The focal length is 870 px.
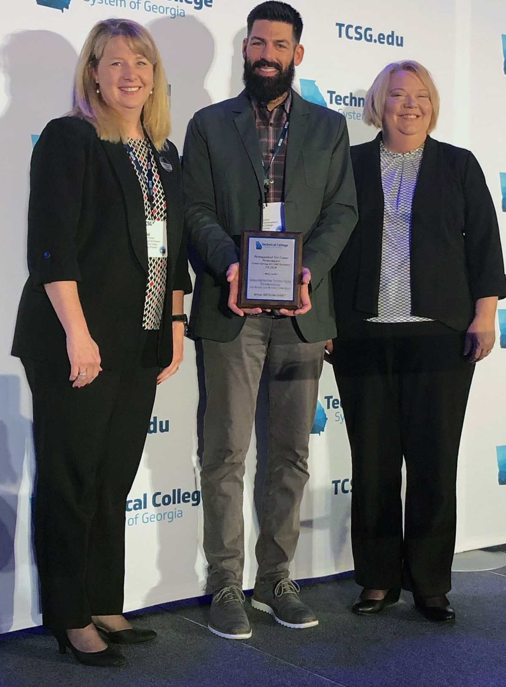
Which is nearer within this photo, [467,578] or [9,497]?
[9,497]

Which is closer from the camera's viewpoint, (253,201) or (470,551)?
(253,201)

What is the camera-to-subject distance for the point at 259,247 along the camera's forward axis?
8.44 feet

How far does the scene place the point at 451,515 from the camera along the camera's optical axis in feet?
9.55

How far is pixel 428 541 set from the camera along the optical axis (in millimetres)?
2901

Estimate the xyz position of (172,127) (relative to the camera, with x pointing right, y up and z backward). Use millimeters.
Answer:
(-272, 734, -2945)

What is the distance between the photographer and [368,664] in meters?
2.48

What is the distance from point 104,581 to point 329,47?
2070 mm

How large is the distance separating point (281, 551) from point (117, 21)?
67.8 inches

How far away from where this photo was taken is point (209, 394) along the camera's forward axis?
279 centimetres

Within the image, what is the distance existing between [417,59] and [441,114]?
0.78ft

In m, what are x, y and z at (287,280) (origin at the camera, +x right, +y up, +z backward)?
(0.10, 0.19, -2.57)

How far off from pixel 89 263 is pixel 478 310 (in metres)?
1.31

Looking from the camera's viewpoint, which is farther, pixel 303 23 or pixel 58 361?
pixel 303 23

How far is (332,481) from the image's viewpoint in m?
3.38

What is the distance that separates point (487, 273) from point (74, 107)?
1.41 m

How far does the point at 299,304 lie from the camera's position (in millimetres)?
2573

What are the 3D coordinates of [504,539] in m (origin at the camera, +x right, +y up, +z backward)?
(1.11, -0.87, -3.82)

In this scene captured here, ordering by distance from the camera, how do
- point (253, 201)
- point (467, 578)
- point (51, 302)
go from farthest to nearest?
1. point (467, 578)
2. point (253, 201)
3. point (51, 302)

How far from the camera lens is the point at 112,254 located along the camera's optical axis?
237cm

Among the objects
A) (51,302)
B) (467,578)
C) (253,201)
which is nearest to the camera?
(51,302)

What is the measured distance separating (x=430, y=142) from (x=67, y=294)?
54.7 inches

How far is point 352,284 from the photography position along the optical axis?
287 cm
